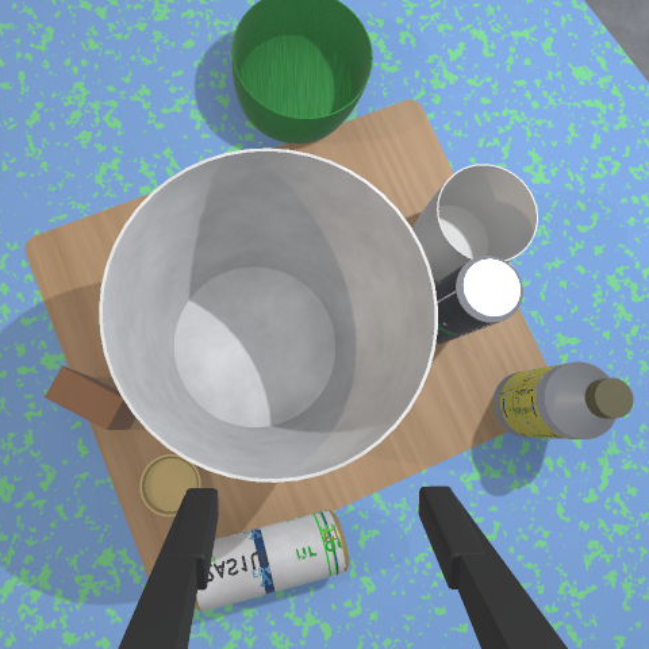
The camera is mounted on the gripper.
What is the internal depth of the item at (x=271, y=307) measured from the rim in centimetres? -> 19 centimetres.
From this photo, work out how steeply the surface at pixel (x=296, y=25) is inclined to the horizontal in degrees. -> 81°.
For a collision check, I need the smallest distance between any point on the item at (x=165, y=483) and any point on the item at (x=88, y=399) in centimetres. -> 4 centimetres.
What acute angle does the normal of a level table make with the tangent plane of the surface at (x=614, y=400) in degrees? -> 90°.
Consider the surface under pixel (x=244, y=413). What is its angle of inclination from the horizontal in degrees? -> 0°.
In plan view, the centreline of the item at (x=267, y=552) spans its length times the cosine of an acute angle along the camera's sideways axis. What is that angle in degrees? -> 14°.
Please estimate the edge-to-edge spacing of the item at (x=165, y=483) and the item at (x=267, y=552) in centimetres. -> 3 centimetres.
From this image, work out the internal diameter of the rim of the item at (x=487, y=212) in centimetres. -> 9 centimetres.
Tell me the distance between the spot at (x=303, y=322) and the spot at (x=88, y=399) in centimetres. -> 22 centimetres.
